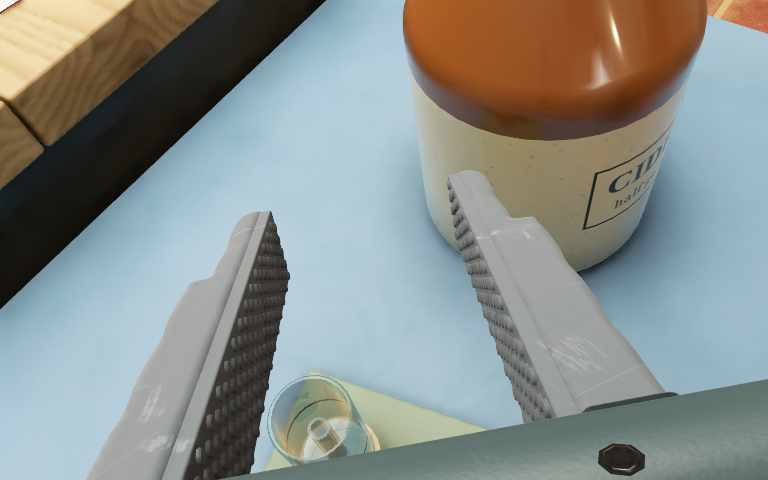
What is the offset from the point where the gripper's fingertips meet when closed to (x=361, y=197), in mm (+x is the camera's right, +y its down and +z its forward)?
(-10, -25, 241)

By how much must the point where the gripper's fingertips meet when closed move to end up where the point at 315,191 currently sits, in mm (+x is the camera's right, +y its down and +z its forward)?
(-42, -30, 249)

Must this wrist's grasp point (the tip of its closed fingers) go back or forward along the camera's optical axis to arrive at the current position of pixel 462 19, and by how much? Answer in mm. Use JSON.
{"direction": "forward", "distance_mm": 73}

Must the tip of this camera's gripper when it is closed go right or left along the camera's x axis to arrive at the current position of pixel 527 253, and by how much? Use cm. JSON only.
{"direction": "right", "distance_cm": 3.6}

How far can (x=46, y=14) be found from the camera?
0.423 m

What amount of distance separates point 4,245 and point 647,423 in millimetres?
511

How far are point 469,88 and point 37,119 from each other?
0.277 m

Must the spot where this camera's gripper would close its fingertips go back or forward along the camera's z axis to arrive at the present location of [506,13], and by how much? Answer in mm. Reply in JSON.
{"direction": "forward", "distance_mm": 62}

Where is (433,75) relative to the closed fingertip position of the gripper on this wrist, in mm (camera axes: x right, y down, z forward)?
(28, -70, 88)

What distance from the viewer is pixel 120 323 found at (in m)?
0.421

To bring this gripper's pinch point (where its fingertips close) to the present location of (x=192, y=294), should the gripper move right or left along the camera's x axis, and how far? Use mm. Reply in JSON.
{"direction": "left", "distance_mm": 40}

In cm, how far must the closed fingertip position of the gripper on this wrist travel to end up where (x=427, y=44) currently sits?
12.3

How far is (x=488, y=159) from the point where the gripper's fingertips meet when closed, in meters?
0.123

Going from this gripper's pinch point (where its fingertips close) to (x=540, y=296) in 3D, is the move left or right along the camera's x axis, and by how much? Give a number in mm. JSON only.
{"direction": "right", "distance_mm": 35}

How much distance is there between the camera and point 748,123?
0.438 m

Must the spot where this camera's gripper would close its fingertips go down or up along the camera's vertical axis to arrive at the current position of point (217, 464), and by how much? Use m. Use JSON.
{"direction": "down", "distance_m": 0.042}

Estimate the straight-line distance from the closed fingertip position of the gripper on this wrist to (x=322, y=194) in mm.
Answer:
251

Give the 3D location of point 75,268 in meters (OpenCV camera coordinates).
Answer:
(-0.210, 0.019, 0.450)

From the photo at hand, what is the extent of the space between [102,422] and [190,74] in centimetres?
29.5

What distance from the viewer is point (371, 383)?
1.238 feet
